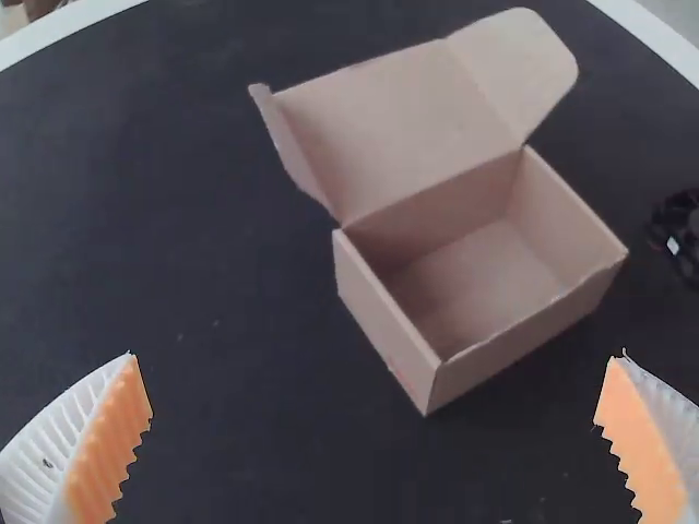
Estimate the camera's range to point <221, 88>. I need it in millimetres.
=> It's about 652 millimetres away.
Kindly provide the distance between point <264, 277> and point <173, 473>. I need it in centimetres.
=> About 18.4 centimetres, straight-line.
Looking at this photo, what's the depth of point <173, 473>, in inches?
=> Roughly 15.8 inches.
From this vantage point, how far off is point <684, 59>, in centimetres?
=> Estimated at 72.1 centimetres.
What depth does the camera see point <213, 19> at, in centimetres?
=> It's about 75.1 centimetres away.
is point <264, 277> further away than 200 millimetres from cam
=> yes
